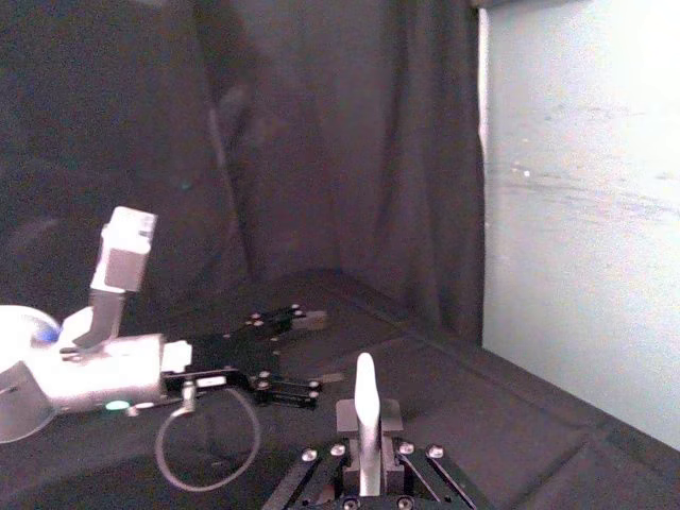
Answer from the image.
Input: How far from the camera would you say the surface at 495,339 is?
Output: 0.933 m
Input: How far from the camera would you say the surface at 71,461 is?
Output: 0.435 m
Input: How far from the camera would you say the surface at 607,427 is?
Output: 0.406 m
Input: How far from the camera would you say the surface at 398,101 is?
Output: 0.800 m
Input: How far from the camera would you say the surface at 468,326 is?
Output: 0.924 m
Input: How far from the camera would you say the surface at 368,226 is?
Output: 0.879 m
